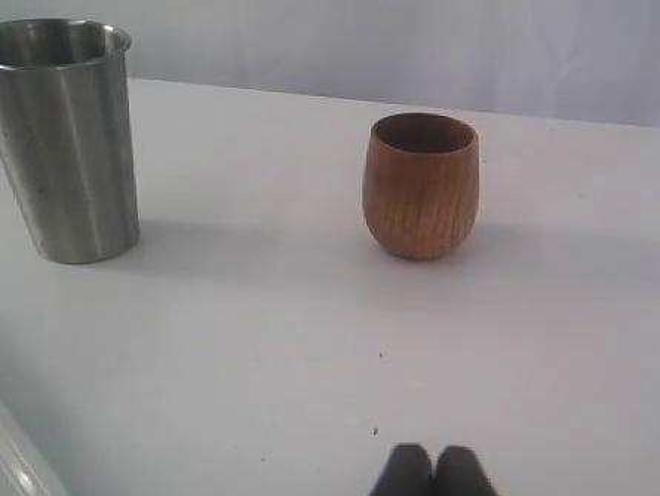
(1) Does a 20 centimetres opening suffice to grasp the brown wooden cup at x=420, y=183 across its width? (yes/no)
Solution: yes
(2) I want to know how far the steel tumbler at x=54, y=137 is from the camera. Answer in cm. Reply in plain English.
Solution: Roughly 40.1 centimetres.
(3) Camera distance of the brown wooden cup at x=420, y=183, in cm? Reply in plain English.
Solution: 43.5 centimetres.
